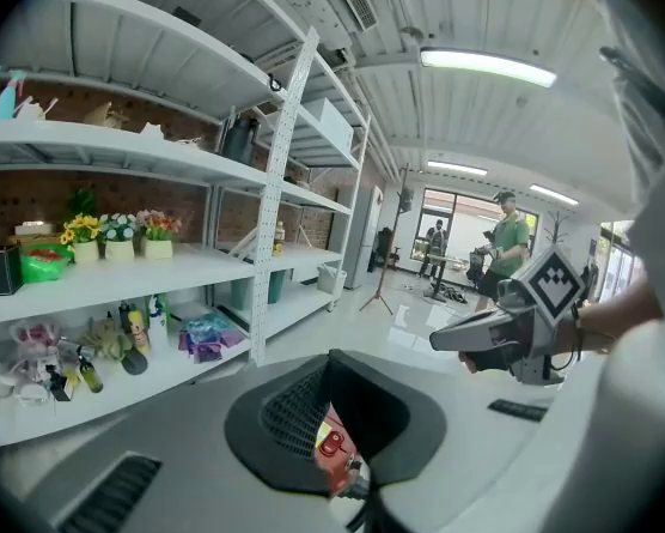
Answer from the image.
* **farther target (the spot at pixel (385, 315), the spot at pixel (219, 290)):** The spot at pixel (385, 315)
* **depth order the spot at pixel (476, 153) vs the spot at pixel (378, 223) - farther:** The spot at pixel (378, 223)
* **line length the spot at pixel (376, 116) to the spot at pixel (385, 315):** 3.2 meters
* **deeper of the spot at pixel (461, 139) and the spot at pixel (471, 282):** The spot at pixel (471, 282)
